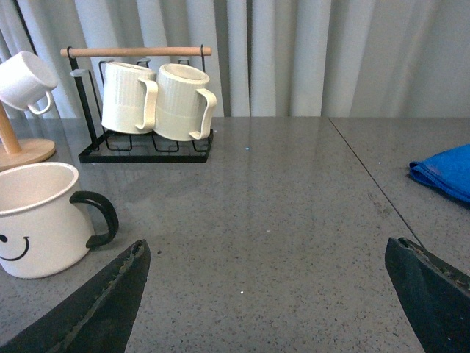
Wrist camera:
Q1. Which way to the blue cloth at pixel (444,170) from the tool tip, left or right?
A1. Right.

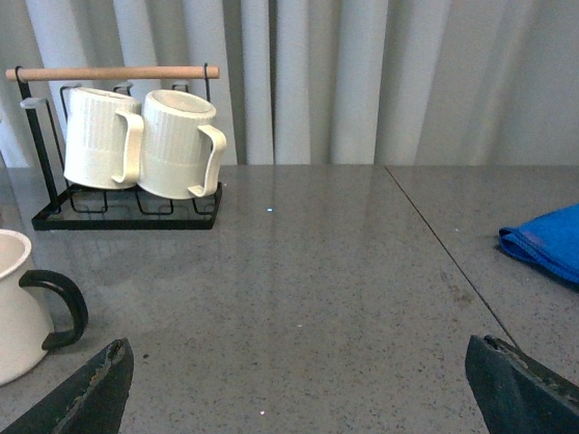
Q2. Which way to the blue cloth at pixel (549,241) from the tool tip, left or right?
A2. Right.

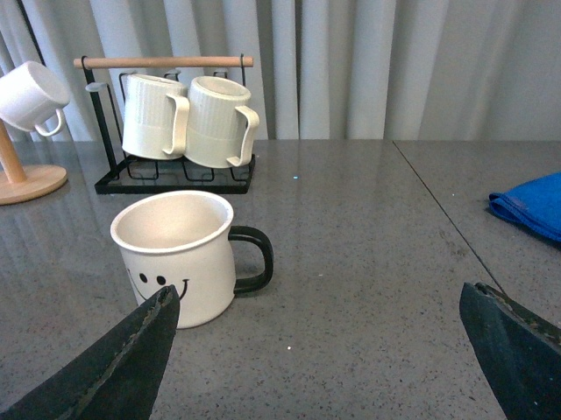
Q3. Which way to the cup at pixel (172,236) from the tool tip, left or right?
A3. Left.

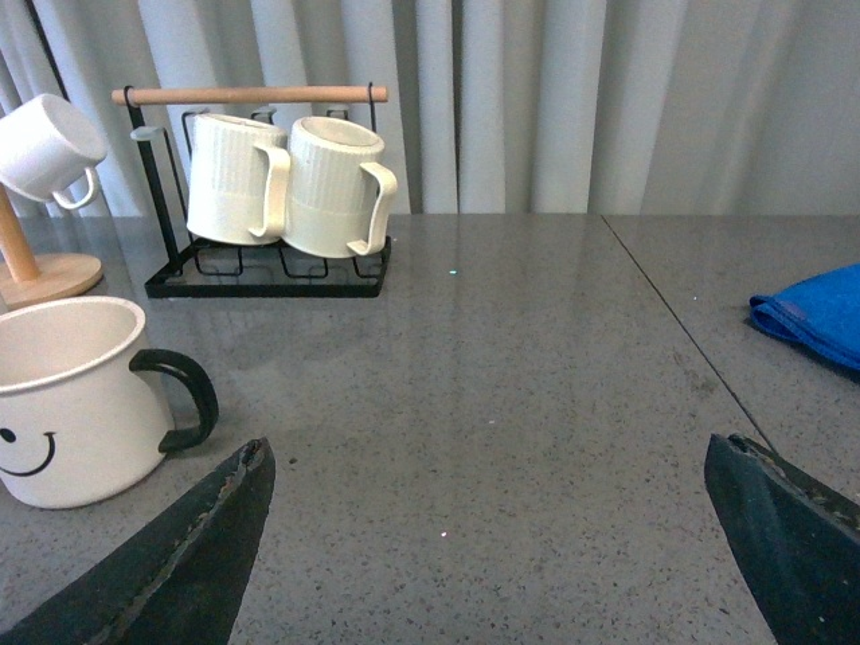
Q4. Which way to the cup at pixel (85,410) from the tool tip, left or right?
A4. Left.

